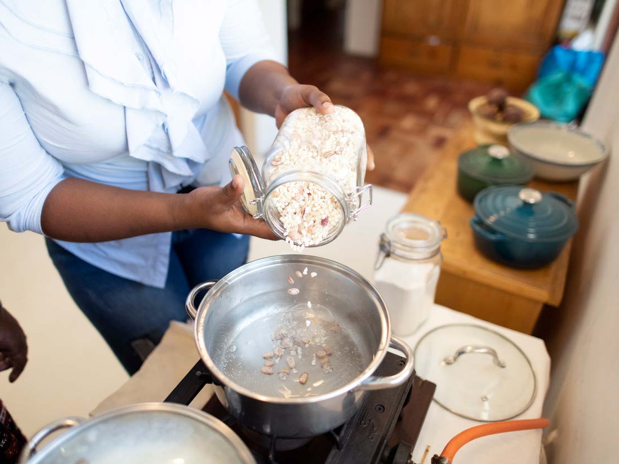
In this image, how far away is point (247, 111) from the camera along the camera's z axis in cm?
214

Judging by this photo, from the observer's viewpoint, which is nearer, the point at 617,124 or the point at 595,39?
the point at 617,124

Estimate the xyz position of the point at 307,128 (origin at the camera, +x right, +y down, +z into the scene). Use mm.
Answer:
(-3, -150, 656)

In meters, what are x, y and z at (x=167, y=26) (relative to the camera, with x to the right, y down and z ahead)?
(-0.22, -0.31, 0.69)

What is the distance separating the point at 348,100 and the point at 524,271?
2.45m

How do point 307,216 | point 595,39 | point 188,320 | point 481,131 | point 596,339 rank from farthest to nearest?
point 595,39 > point 481,131 > point 188,320 > point 596,339 > point 307,216

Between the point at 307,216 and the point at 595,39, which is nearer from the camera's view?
the point at 307,216

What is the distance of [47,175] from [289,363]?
0.45 meters

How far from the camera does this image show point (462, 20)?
341cm

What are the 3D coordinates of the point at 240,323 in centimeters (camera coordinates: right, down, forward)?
(-10, 13, 63)

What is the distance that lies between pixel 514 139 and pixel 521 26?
2.42 m

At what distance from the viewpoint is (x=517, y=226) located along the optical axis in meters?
0.97

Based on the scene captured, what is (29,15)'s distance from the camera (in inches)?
22.5

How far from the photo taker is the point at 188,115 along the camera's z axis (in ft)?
2.49

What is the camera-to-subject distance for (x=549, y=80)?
193 cm

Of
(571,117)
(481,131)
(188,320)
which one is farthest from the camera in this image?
(571,117)

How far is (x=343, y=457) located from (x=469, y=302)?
0.70 m

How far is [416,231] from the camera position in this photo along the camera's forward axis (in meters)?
0.92

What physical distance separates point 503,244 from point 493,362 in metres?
0.29

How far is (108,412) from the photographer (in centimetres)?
43

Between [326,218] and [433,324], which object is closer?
[326,218]

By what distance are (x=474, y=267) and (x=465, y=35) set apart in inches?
117

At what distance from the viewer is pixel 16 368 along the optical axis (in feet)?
2.58
